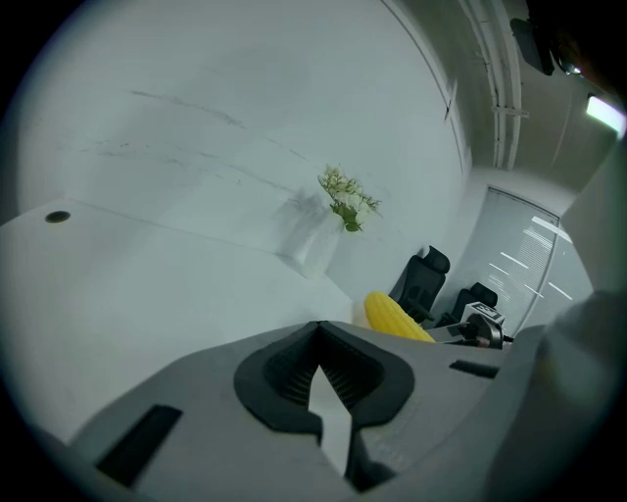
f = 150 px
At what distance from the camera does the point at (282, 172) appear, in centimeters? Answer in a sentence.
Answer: The range from the camera to the point at (282, 172) is 41.0 cm.
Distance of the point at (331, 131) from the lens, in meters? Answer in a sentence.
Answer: The range from the camera to the point at (331, 131) is 0.418 m.
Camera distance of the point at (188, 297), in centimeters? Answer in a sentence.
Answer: From the viewpoint of this photo, the point at (188, 297) is 18.6 cm away.
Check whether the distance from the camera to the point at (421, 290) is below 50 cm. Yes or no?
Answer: no
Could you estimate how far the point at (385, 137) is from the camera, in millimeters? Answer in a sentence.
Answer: The distance between the lens and the point at (385, 137) is 524 mm.
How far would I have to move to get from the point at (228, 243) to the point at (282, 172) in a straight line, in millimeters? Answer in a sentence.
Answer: The actual distance between the point at (228, 243) and the point at (282, 172) is close to 271 mm.
